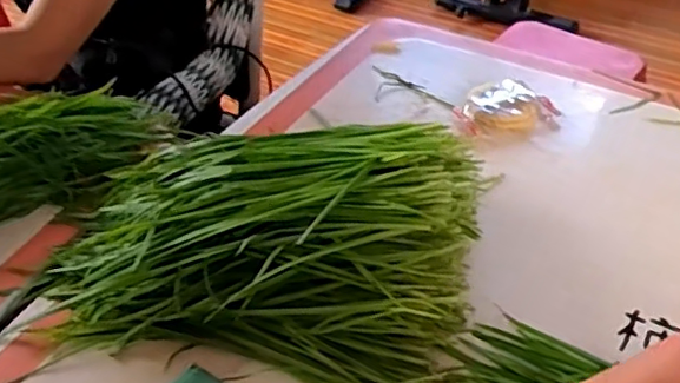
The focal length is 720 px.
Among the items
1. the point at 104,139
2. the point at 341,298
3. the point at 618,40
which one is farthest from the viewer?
the point at 618,40

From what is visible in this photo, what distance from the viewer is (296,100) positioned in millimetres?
782

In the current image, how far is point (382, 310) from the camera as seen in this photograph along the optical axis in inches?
19.47

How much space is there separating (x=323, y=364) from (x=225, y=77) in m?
0.643

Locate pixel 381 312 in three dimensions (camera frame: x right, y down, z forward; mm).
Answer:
(29, 85, 495)

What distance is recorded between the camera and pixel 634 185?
0.677 metres

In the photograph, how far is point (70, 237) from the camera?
630 millimetres

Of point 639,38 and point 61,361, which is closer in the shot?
point 61,361

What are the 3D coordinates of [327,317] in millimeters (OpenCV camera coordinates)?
(-9, 90, 506)

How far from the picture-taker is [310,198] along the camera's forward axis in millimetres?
522

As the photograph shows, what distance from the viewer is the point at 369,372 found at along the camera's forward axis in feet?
1.681

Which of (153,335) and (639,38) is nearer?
(153,335)

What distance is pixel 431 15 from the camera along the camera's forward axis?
7.828 feet

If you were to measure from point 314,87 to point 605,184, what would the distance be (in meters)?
0.322

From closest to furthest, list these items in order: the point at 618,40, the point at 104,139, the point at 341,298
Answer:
the point at 341,298, the point at 104,139, the point at 618,40

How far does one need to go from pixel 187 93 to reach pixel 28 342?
19.83 inches

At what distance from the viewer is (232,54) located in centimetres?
109.2

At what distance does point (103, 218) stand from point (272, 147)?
0.554ft

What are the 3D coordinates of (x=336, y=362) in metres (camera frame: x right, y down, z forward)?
(-0.003, 0.125, 0.514)

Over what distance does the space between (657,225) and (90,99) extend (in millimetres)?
565

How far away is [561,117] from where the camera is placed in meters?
0.755

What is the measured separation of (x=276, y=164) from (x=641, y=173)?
36.8 centimetres

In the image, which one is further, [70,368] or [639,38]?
[639,38]
